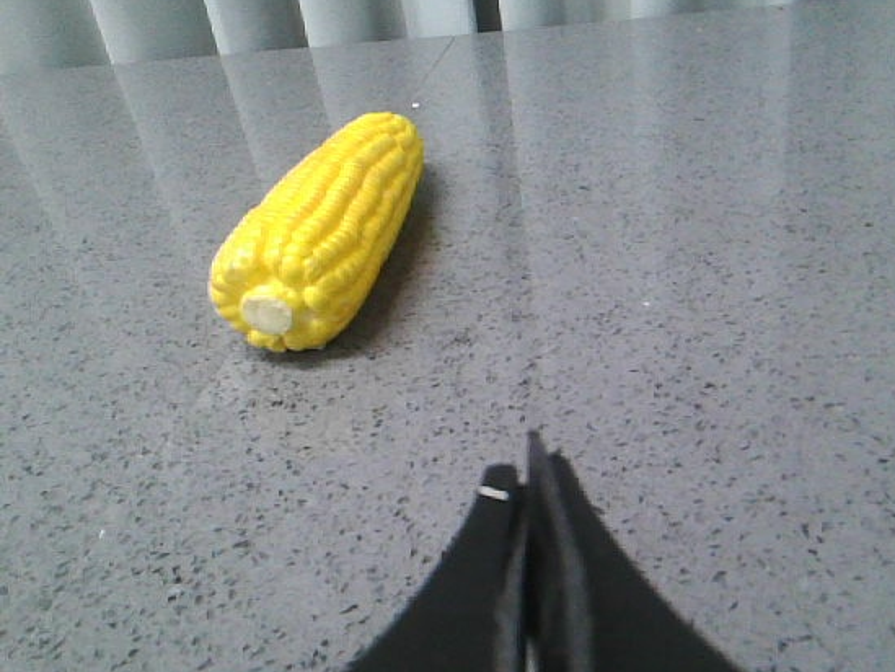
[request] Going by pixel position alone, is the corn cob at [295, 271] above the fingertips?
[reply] Yes.
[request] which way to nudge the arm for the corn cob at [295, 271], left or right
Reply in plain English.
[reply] Compared with the jaws, the corn cob at [295, 271] is off to the left.
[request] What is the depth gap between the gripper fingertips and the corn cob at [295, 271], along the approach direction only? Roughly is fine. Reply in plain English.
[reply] The approach-axis offset between the TCP and the corn cob at [295, 271] is 6 in.
